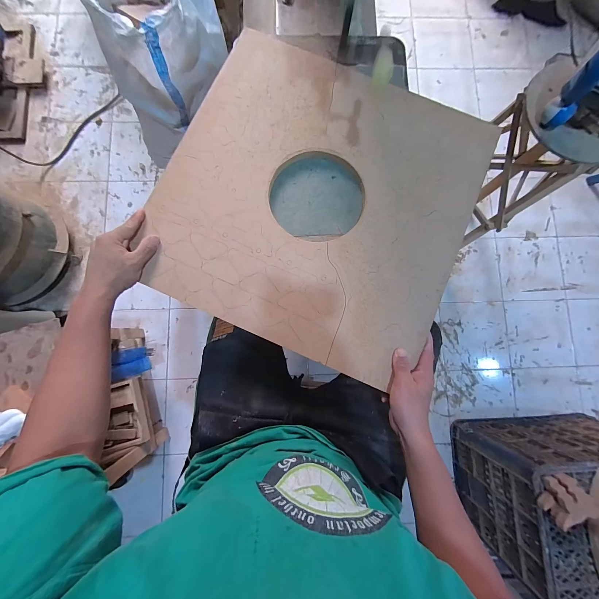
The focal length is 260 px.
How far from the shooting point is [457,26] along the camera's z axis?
4.502ft

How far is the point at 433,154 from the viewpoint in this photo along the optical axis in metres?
0.496

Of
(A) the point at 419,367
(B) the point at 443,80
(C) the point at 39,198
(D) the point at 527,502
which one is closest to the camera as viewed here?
(A) the point at 419,367

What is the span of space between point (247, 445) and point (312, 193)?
478 millimetres

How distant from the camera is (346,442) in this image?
0.480 metres

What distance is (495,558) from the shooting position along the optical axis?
88.3 cm

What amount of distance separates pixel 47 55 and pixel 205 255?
1.662 m

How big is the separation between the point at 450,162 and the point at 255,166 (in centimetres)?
36.7

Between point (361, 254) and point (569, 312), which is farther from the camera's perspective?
point (569, 312)

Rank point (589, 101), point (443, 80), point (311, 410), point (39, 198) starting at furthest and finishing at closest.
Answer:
1. point (443, 80)
2. point (39, 198)
3. point (589, 101)
4. point (311, 410)

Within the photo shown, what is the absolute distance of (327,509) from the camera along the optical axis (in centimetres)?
27.5

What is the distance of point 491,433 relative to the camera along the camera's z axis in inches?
37.96

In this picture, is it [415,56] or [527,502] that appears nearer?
[527,502]

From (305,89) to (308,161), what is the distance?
0.142 metres

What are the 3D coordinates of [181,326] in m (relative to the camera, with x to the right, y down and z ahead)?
(-0.515, 0.117, 1.135)

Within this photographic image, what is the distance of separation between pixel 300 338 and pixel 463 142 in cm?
48.0

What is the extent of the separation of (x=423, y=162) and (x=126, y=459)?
1173mm

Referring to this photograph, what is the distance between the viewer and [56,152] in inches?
46.35

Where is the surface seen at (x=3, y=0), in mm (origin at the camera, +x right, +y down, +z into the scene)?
(-1418, -1434, 1247)

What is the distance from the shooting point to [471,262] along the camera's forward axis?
3.882ft

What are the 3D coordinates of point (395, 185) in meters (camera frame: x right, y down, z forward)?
(0.180, -0.213, 0.487)

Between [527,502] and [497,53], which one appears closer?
[527,502]

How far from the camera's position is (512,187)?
0.943 meters
